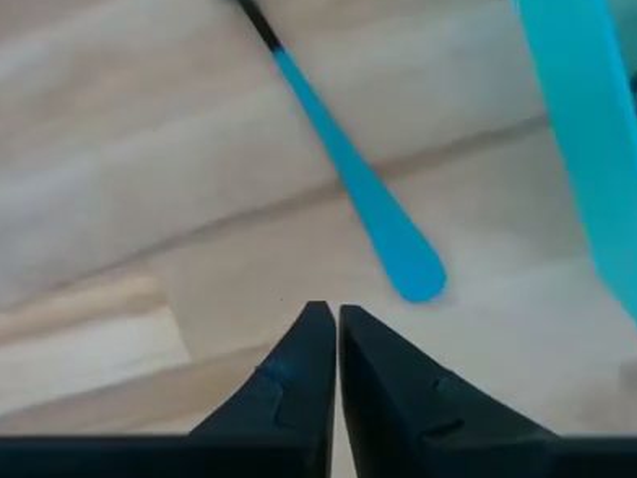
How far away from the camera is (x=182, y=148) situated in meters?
0.177

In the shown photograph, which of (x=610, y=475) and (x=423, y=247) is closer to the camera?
(x=610, y=475)

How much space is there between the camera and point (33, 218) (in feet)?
0.620

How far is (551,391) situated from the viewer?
191 mm

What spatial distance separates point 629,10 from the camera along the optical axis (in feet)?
0.505

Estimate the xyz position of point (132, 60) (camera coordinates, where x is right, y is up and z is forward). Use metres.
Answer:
(-0.062, 0.059, 0.170)

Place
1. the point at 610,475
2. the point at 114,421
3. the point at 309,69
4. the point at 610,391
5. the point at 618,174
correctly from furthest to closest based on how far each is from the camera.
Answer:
the point at 114,421, the point at 610,391, the point at 309,69, the point at 618,174, the point at 610,475

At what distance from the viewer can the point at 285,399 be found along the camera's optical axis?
0.218 ft

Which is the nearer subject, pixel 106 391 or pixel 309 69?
pixel 309 69

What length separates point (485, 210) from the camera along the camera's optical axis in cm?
17.5

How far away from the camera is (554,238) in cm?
17.5

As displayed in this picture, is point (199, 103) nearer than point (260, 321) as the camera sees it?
Yes

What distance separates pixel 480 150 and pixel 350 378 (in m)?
0.107

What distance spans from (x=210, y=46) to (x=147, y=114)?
3.2 cm

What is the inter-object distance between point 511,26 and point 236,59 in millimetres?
84

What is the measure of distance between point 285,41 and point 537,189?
93 millimetres

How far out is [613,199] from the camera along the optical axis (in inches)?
5.76

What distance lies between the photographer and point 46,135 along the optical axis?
0.180 m

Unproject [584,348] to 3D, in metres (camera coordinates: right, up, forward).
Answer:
(0.090, -0.037, 0.185)

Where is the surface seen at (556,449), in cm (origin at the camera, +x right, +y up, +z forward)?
(1.6, -1.4, 3.6)

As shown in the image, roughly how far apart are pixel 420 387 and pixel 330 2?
0.130 m

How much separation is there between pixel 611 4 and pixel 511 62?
30 mm

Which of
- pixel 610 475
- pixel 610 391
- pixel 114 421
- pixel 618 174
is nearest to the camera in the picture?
pixel 610 475
